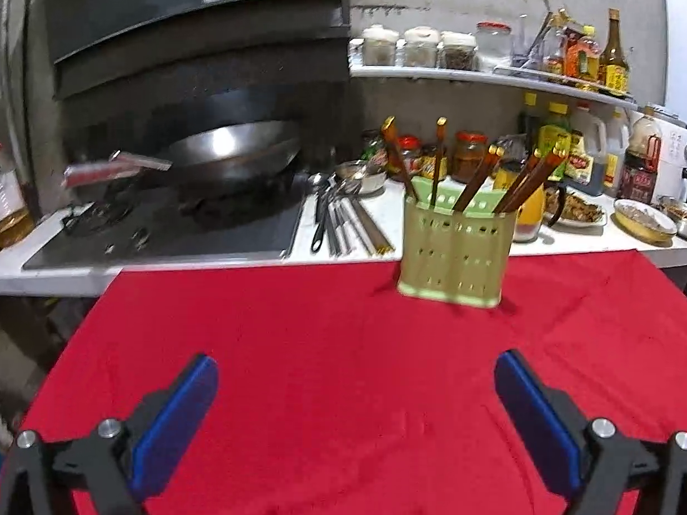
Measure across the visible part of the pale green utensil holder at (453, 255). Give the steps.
Physical size ≈ 13.1 cm
Edge pixels: (403, 234), (509, 252)
Size in the image = √((509 − 403)² + (252 − 234)²) = 108 px
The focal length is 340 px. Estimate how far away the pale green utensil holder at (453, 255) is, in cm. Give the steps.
Distance = focal length × physical size ÷ size in the image = 340 × 13.1 ÷ 108 = 41.2 cm
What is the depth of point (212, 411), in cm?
29.4
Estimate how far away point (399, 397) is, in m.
0.313
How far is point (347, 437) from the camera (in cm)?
27.7
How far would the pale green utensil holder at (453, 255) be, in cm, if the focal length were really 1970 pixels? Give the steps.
Distance = focal length × physical size ÷ size in the image = 1970 × 13.1 ÷ 108 = 239.0 cm
